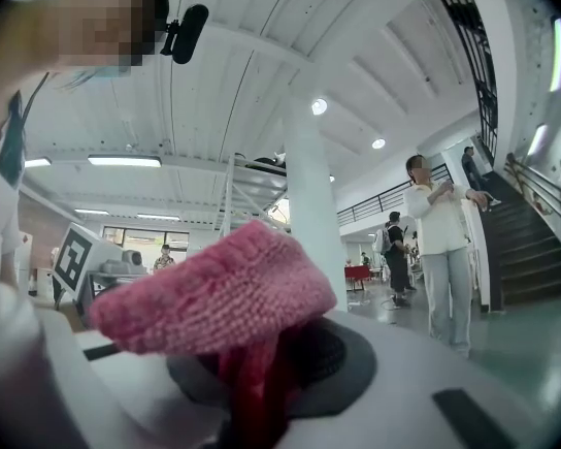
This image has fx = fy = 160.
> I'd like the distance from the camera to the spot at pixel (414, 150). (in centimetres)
Close to 434.5 centimetres.
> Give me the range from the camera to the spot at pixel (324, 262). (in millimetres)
Somewhere near 857 millimetres.
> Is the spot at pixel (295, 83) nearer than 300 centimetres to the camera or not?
Yes
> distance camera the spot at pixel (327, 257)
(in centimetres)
I'd say 87.6 centimetres.
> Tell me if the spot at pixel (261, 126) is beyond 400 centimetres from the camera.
No
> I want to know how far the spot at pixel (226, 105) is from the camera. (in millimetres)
1450 millimetres.
